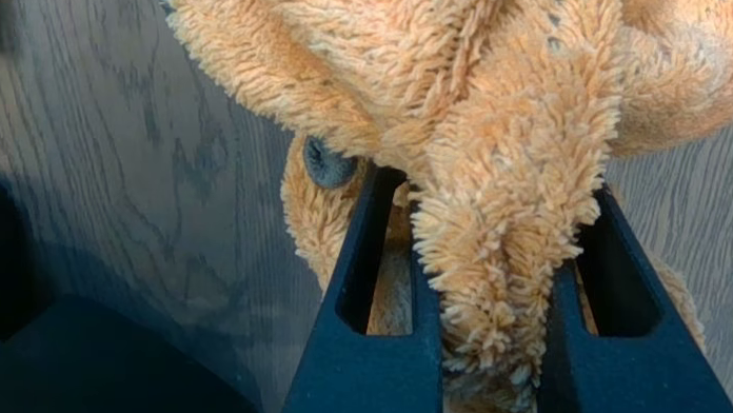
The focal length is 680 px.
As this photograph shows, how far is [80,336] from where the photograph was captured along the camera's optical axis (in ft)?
1.49

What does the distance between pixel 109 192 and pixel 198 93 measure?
0.11m

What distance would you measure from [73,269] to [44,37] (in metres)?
0.18

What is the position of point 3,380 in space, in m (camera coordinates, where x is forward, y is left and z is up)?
(0.351, 0.175, -0.084)

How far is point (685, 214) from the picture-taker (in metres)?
0.43

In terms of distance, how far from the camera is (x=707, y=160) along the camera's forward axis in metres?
0.41

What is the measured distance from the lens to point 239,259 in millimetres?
503

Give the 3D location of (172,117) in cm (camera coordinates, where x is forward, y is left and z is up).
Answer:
(45.6, 12.7, 6.0)

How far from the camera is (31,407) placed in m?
0.36

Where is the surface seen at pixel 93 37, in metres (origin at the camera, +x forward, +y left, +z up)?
(0.437, 0.172, 0.108)

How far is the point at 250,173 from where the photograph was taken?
46.6 cm

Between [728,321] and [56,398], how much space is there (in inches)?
17.09

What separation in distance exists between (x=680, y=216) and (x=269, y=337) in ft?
1.02

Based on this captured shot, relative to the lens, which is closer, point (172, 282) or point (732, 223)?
point (732, 223)

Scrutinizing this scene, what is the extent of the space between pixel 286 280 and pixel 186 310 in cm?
8.9

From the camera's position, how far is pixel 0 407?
1.124ft

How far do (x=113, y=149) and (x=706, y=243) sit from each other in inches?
16.03

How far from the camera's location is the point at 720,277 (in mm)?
453

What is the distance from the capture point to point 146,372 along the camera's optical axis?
47.4 cm
